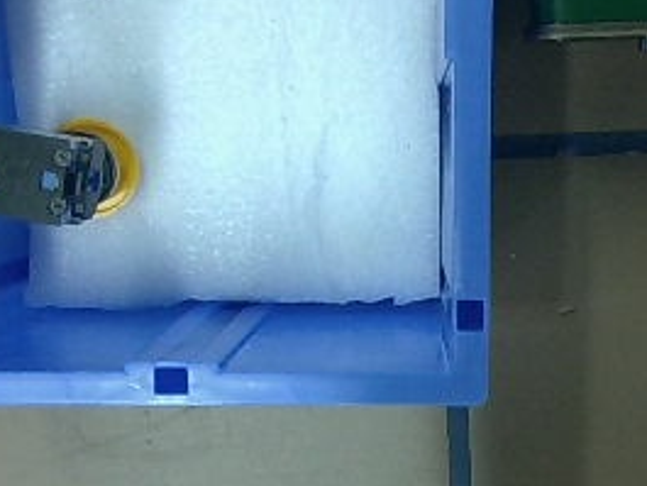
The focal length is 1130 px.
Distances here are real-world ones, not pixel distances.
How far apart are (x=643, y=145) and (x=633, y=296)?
6.7cm

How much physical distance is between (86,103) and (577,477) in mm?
265

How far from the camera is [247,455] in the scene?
0.52 metres

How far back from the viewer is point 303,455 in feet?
1.68

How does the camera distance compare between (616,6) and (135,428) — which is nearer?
(616,6)

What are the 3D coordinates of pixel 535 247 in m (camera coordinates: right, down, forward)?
(0.094, 0.002, 0.496)

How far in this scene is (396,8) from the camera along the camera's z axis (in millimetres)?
459

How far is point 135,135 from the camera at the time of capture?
18.54 inches

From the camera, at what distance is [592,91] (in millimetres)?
489

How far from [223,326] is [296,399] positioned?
0.269 feet

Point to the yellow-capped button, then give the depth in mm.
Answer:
(59, 172), 399 mm

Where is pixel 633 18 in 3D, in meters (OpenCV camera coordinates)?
(0.113, -0.083, 0.412)

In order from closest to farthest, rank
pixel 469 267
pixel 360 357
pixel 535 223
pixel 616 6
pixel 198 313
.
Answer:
1. pixel 469 267
2. pixel 360 357
3. pixel 616 6
4. pixel 198 313
5. pixel 535 223

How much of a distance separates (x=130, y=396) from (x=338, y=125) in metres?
0.15

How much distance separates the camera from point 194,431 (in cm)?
51.5

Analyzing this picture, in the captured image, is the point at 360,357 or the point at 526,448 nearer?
the point at 360,357

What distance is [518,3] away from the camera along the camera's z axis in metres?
0.48

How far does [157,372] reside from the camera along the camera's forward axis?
370 millimetres
